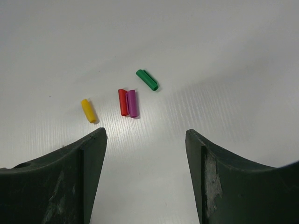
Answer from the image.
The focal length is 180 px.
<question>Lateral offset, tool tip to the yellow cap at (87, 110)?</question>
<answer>Left by 10.1cm</answer>
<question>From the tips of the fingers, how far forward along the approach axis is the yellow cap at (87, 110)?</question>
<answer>10.4cm</answer>
